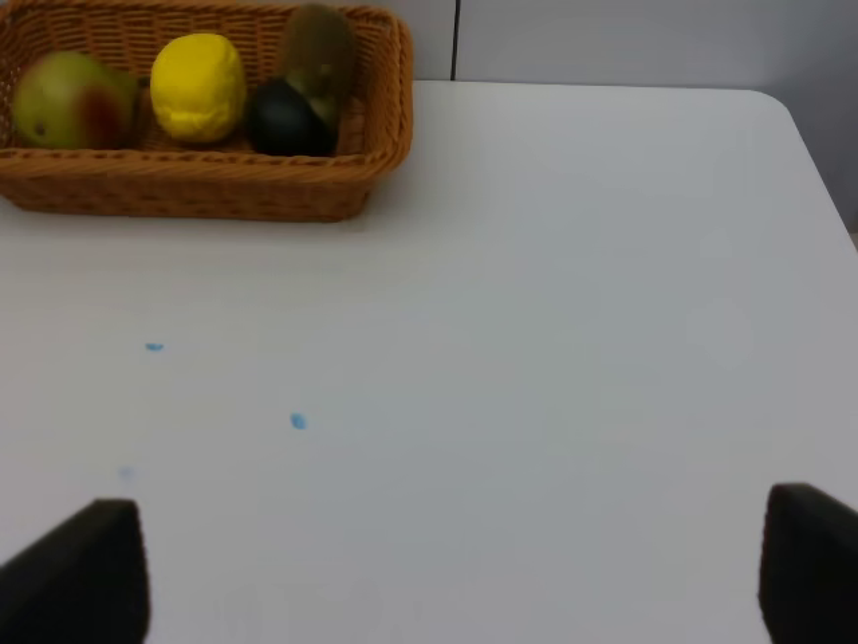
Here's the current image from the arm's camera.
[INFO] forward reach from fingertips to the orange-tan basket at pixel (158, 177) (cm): 38.3
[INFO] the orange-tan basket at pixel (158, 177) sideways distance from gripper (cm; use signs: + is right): -16.4
